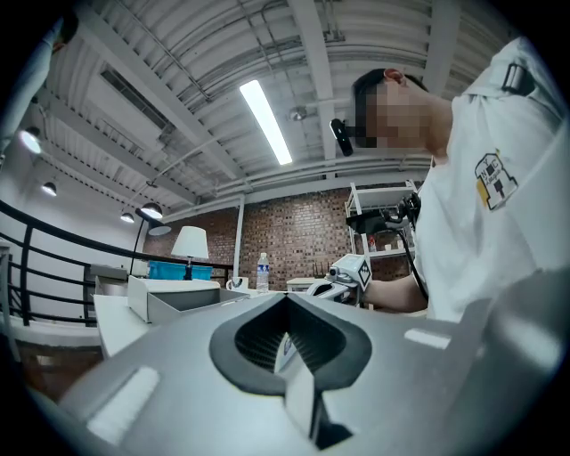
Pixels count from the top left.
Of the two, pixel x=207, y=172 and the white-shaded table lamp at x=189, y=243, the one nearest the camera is the white-shaded table lamp at x=189, y=243.
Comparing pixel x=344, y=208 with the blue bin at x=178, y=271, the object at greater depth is pixel x=344, y=208.
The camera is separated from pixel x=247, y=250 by 2.72 m.
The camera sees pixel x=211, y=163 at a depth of 2.57 m.
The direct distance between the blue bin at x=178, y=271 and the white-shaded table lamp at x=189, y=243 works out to 0.27 m.
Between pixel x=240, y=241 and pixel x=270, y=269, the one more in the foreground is pixel x=270, y=269.
